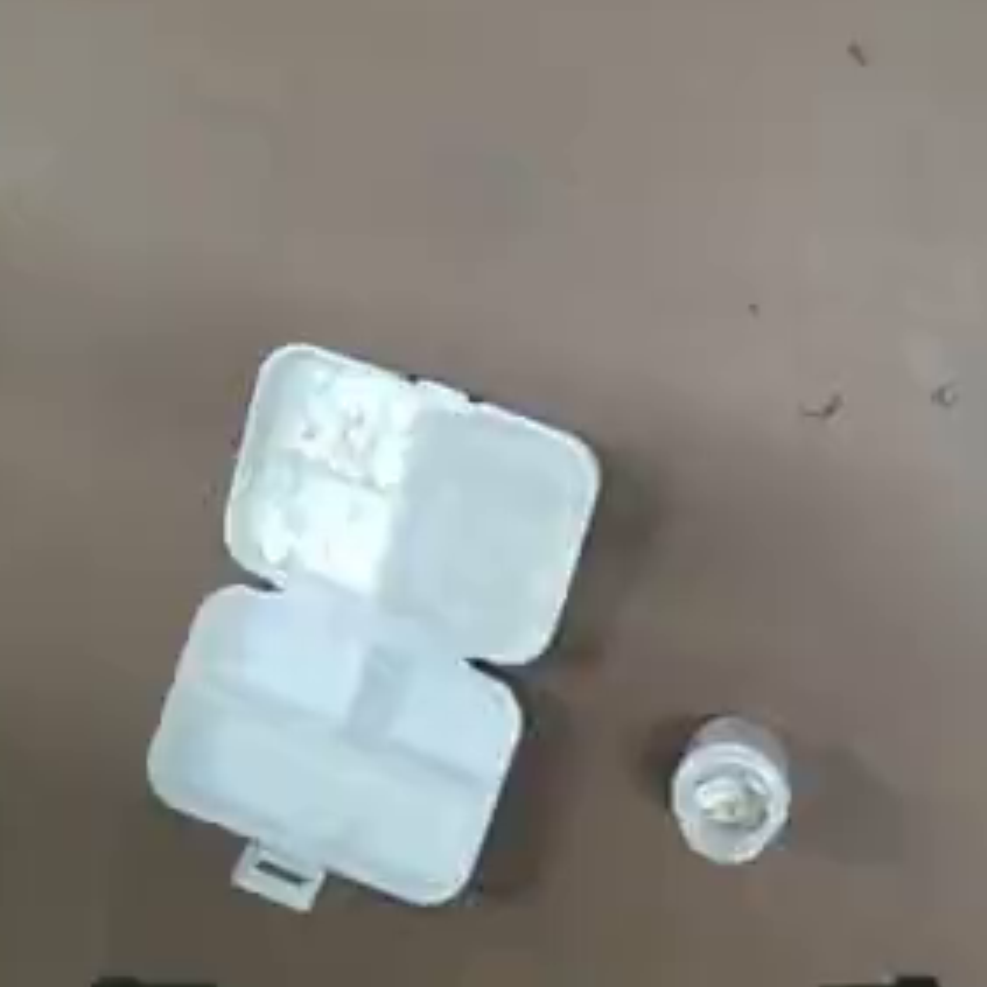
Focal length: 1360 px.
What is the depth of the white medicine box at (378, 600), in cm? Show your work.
True size ≈ 16.5 cm
Edges: (289, 906), (442, 385)
Apparent size = sqrt((442 - 289)^2 + (906 - 385)^2) = 543 px
Depth = focal length * true size / apparent size = 1360 * 16.5 / 543 = 41.3 cm
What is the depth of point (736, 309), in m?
0.41
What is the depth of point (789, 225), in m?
0.40
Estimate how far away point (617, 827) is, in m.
0.43
